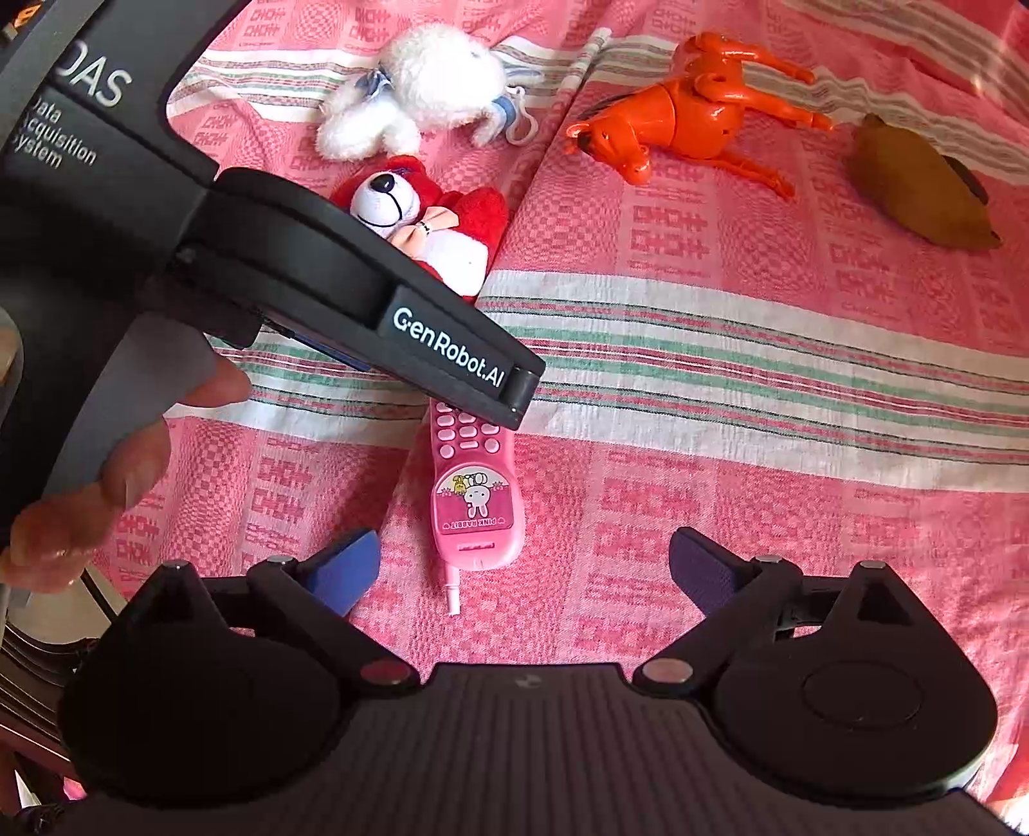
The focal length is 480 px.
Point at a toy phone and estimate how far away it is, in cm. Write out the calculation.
Pixel: (476, 498)
Opposite edges: (431, 507), (522, 503)
Span in pixels = √((522 - 431)² + (507 - 503)²) = 91 px
Physical span ≈ 3.5 cm
Distance from the camera = focal length · physical span / span in pixels = 480 · 3.5 / 91 = 18.5 cm
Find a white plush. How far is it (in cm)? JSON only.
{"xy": [444, 80], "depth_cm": 22.3}
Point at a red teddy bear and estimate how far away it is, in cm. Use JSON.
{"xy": [451, 233], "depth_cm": 21.3}
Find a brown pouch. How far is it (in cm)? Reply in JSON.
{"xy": [894, 170], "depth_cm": 18.8}
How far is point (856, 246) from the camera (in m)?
0.205
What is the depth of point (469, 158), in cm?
27.6
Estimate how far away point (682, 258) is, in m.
0.217
